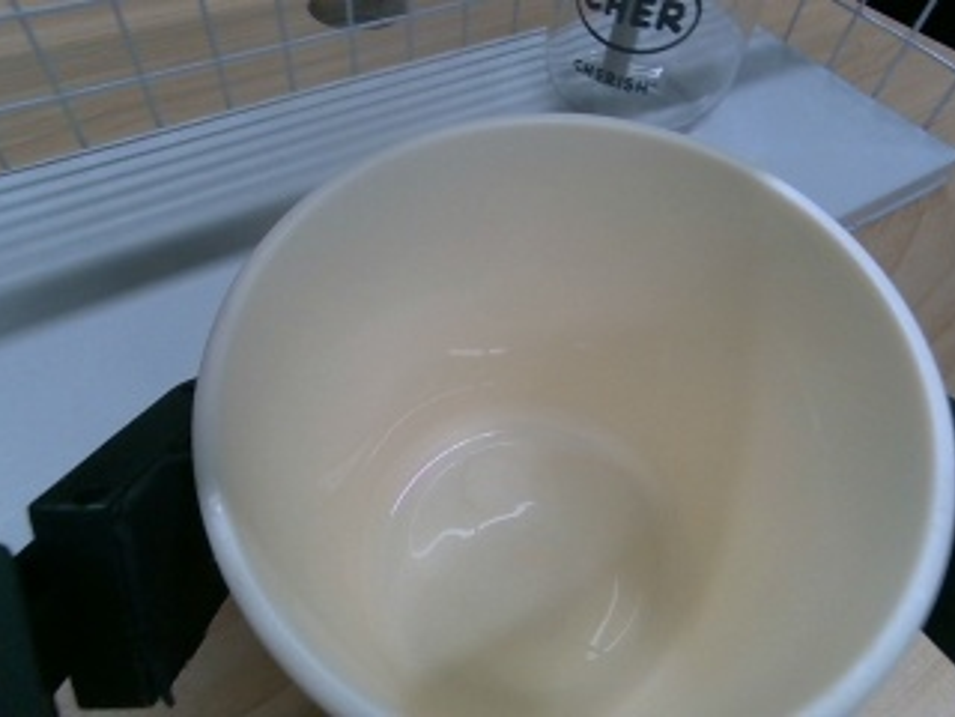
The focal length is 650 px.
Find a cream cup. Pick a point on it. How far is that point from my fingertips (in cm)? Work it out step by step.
Where the fingertips would meet: at (533, 401), depth ≈ 11.4 cm
Cream cup: at (574, 434), depth ≈ 13.2 cm
Ahead = object depth - fingertip depth = 13.2 - 11.4 = 1.8 cm
Right of the fingertips ≈ 1.0 cm
Down from the fingertips ≈ 0.8 cm
Straight-line distance = √(ahead² + right² + down²) = √(1.8² + 1.0² + 0.8²) = 2.2 cm
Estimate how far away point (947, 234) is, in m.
0.248
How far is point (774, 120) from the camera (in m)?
0.257
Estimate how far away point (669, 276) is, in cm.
9.9
